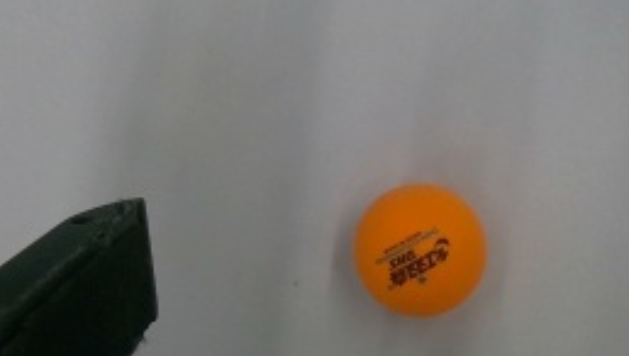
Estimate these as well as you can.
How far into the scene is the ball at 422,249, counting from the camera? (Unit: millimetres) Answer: 142
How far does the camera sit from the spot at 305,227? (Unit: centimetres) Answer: 19.3
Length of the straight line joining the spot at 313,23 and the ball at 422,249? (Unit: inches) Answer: 3.9
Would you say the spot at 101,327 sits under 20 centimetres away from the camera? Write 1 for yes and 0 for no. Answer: 1
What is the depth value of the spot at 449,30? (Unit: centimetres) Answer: 18.3
